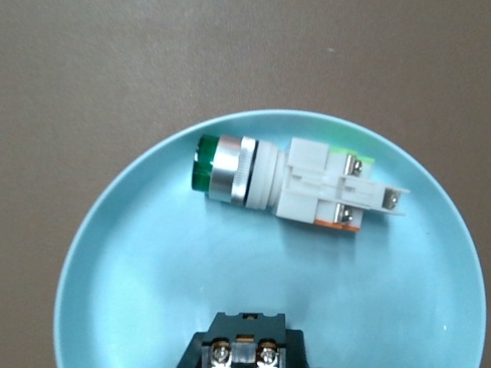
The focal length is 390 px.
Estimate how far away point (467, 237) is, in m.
0.170
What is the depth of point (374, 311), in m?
0.183
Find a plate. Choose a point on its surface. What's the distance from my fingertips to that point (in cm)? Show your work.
Where the fingertips would meet: at (248, 353), depth ≈ 16.4 cm
Plate: at (386, 298), depth ≈ 18.3 cm
Ahead = object depth - fingertip depth = 18.3 - 16.4 = 1.9 cm
Right of the fingertips ≈ 6.4 cm
Down from the fingertips ≈ -1.9 cm
Total distance = sqrt(ahead^2 + right^2 + down^2) = sqrt(1.9^2 + 6.4^2 + (-1.9)^2) = 6.9 cm
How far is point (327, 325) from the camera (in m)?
0.182
